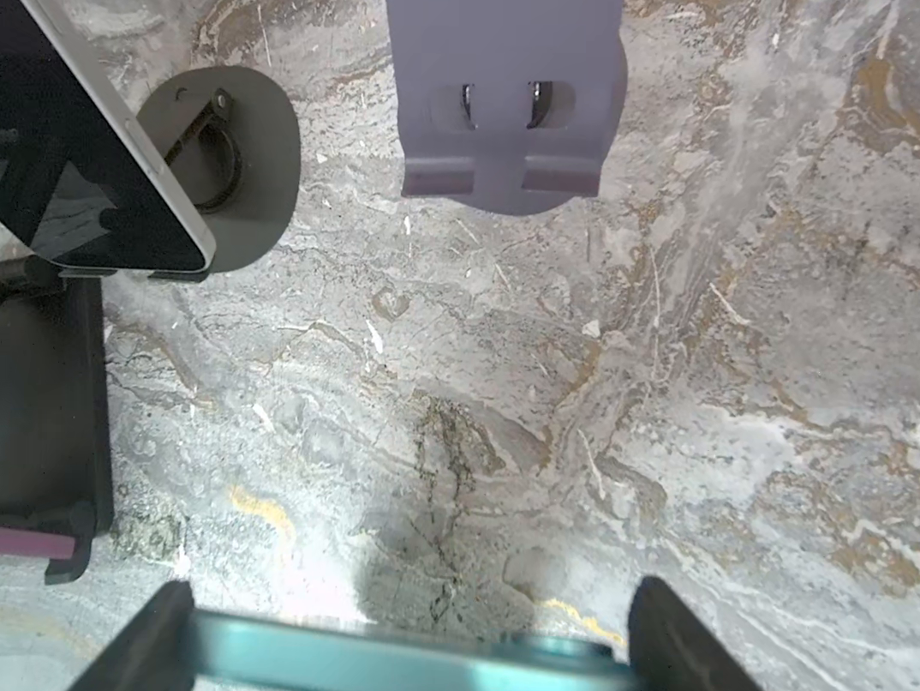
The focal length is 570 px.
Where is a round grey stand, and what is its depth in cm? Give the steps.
Position in the image: (257, 134)
Edges: (195, 69), (276, 242)
Size in pixels = √((276 − 195)² + (242 − 69)²) = 191 px
Actual size ≈ 8.1 cm
Distance = focal length × actual size ÷ size in pixels = 570 × 8.1 ÷ 191 = 24.2 cm
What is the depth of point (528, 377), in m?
0.21
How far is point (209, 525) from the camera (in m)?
0.23
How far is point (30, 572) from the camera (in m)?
0.25
